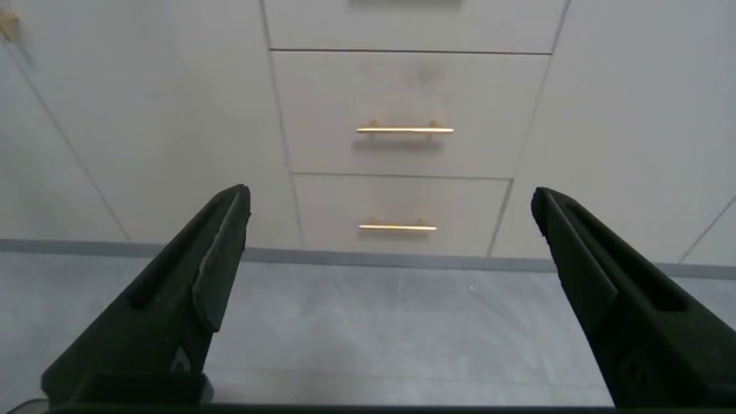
depth reading for the drawers at (396, 173) ... 70 centimeters
point-to-point distance the drawers at (396, 173)–pixel (290, 151) ... 20 centimeters
sensor-to-pixel (152, 183) distance ... 76 centimeters
pixel (133, 192) or pixel (504, 84) nearer camera ... pixel (504, 84)
nearer of pixel (290, 151) and pixel (246, 22) ... pixel (246, 22)
3D dist pixel (246, 22) to pixel (305, 347) ... 63 centimeters
